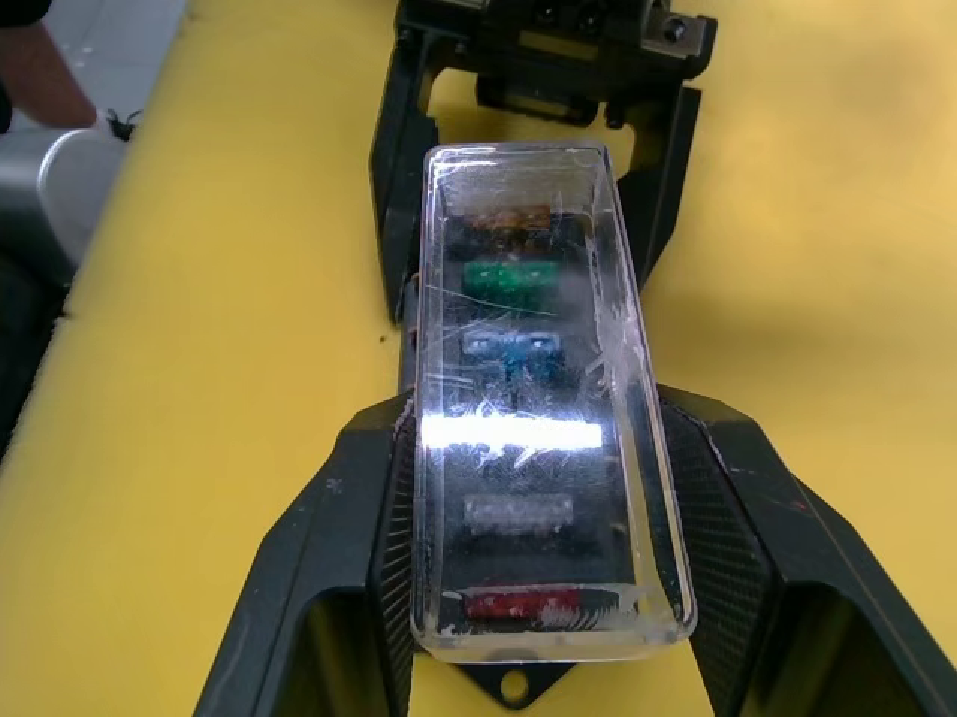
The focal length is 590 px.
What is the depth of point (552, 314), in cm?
10.3
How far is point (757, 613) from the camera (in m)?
0.060
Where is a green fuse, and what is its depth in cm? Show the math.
Location: (516, 284)
Opposite edges: (464, 285), (557, 285)
Apparent span = 557 − 464 = 93 px
Real span ≈ 1.7 cm
Depth = focal length × real span ÷ apparent span = 590 × 1.7 ÷ 93 = 10.8 cm
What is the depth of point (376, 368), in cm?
15.4
